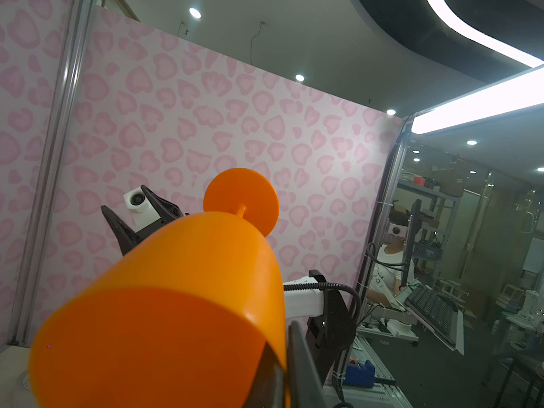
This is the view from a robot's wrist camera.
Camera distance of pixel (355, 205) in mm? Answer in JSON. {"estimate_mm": 796}
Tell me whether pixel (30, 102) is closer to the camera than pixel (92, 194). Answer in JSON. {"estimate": true}
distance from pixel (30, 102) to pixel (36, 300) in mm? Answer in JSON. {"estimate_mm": 538}
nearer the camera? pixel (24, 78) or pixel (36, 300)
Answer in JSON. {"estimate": "pixel (24, 78)"}
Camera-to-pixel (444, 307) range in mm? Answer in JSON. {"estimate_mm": 770}
